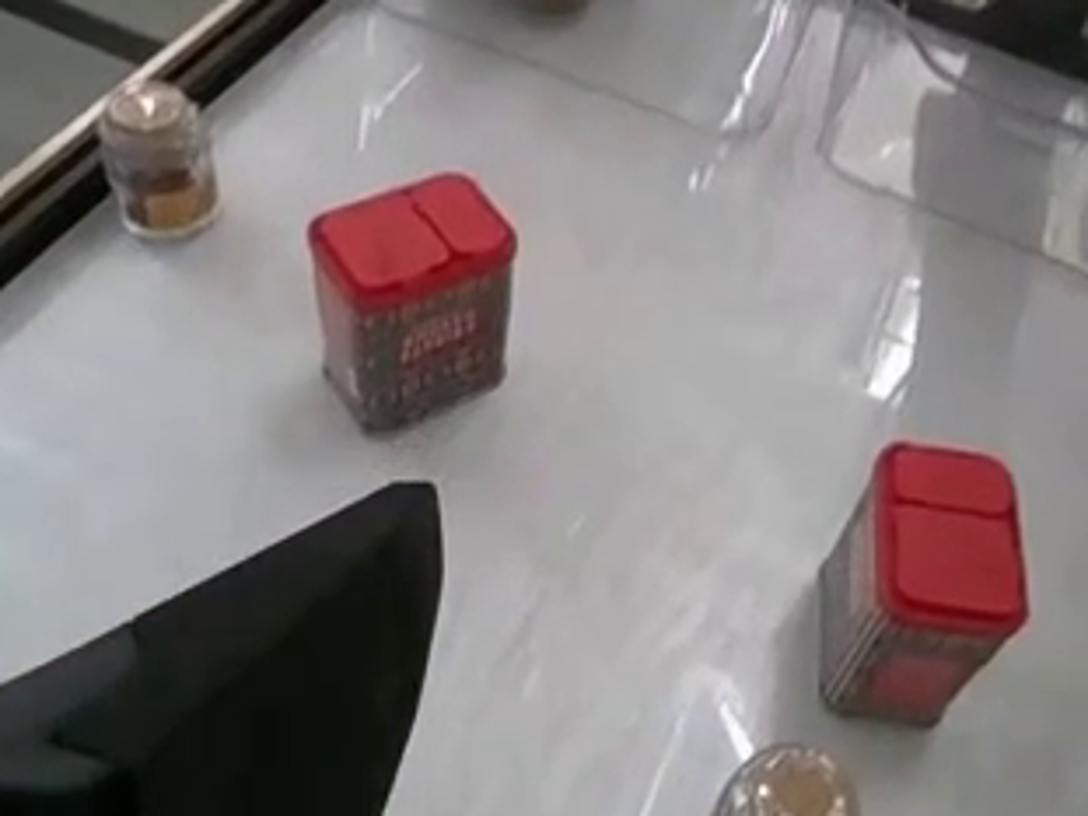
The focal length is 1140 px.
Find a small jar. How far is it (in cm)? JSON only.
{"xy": [155, 141], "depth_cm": 45.0}
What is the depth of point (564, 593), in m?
0.414
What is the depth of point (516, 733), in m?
0.379
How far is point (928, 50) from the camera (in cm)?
66.8
